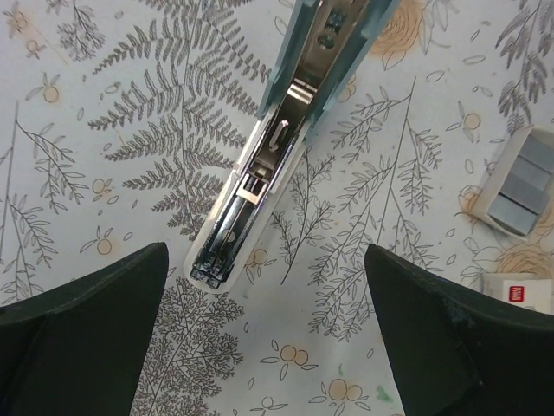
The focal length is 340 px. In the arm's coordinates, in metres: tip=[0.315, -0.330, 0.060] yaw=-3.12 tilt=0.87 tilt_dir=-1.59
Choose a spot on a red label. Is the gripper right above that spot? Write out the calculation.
Red label: at (516, 290)
Spot straight below the gripper: (264, 242)
Offset right in the image: about 0.133 m
Offset up in the image: about -0.025 m
Image right, in the arm's axes = (cos(yaw), sin(yaw)) = (cos(-3.12), sin(-3.12)) = (-1.000, -0.022)
Image up, in the arm's axes = (-sin(yaw), cos(yaw)) = (0.022, -1.000)
Move = offset right * image right + offset up * image up = 0.133 * (-1.000, -0.022) + (-0.025) * (0.022, -1.000) = (-0.134, 0.022) m
Target = tip + move = (0.315, -0.330) + (-0.134, 0.022) = (0.181, -0.308) m
Distance to move = sqrt((-0.134)^2 + 0.022^2) = 0.136 m
Lined up (within 0.02 m)? 0.136 >= 0.02, so no
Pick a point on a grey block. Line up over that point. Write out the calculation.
Grey block: at (516, 190)
Spot straight below the gripper: (264, 242)
Offset right in the image: about 0.137 m
Offset up in the image: about 0.029 m
Image right, in the arm's axes = (cos(yaw), sin(yaw)) = (cos(-3.12), sin(-3.12)) = (-1.000, -0.022)
Image up, in the arm's axes = (-sin(yaw), cos(yaw)) = (0.022, -1.000)
Move = offset right * image right + offset up * image up = 0.137 * (-1.000, -0.022) + 0.029 * (0.022, -1.000) = (-0.136, -0.032) m
Target = tip + move = (0.315, -0.330) + (-0.136, -0.032) = (0.179, -0.362) m
Distance to move = sqrt((-0.136)^2 + (-0.032)^2) = 0.140 m
Already lined up (within 0.02 m)? 0.140 >= 0.02, so no
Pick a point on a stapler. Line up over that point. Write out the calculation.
Stapler: at (331, 34)
Spot straight below the gripper: (264, 242)
Offset right in the image: about 0.021 m
Offset up in the image: about 0.079 m
Image right, in the arm's axes = (cos(yaw), sin(yaw)) = (cos(-3.12), sin(-3.12)) = (-1.000, -0.022)
Image up, in the arm's axes = (-sin(yaw), cos(yaw)) = (0.022, -1.000)
Move = offset right * image right + offset up * image up = 0.021 * (-1.000, -0.022) + 0.079 * (0.022, -1.000) = (-0.019, -0.079) m
Target = tip + move = (0.315, -0.330) + (-0.019, -0.079) = (0.296, -0.409) m
Distance to move = sqrt((-0.019)^2 + (-0.079)^2) = 0.081 m
Already lined up (within 0.02 m)? 0.081 >= 0.02, so no
